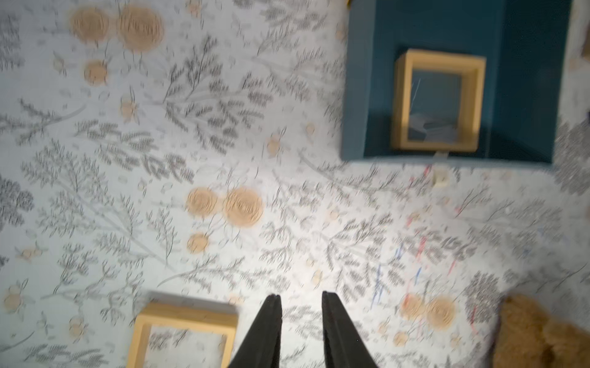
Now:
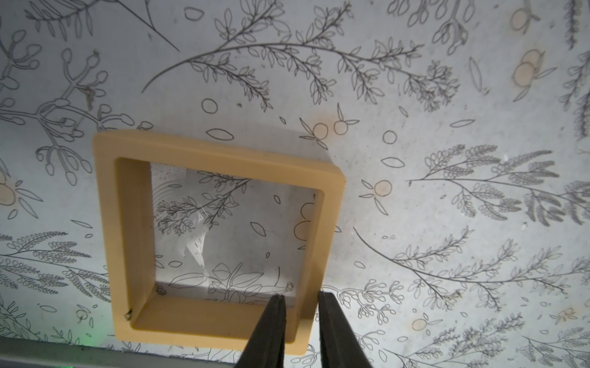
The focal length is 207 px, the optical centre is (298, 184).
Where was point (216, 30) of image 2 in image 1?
[193, 265]
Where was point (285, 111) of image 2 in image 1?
[219, 294]
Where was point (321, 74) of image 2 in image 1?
[234, 281]
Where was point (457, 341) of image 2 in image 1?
out of view
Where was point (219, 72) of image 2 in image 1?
[193, 279]
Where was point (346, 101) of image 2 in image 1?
[245, 291]
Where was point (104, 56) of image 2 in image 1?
[146, 273]
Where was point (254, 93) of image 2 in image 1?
[206, 287]
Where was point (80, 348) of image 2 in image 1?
out of view
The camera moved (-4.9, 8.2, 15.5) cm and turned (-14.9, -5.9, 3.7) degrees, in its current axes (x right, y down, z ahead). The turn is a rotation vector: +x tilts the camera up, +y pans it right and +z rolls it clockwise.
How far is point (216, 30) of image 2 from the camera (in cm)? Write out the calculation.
Match in image 1: (193, 265)
Lens distortion: small, but non-square pixels can throw off triangulation
Estimated depth ~ 8.1 cm
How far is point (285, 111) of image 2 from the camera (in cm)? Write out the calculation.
Match in image 1: (219, 294)
Lens distortion: small, but non-square pixels can throw off triangulation
Estimated depth ~ 9.0 cm
